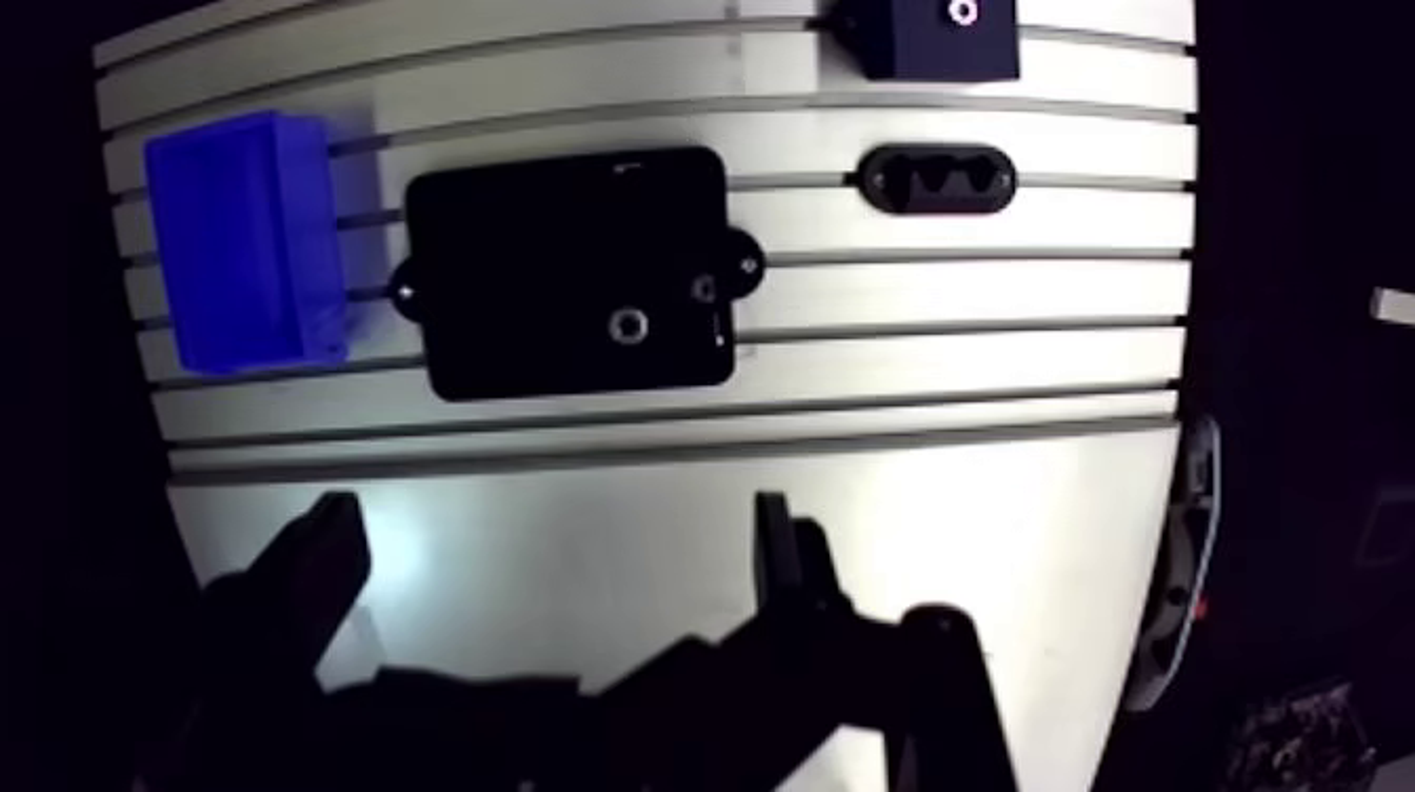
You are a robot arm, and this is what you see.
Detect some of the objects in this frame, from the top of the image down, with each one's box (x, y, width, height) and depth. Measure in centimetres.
1. blue plastic bin: [145, 112, 202, 263], 48.1 cm
2. black oval holder: [851, 143, 168, 72], 47.3 cm
3. black oval holder: [390, 147, 376, 253], 49.7 cm
4. metal nut: [609, 308, 40, 37], 51.0 cm

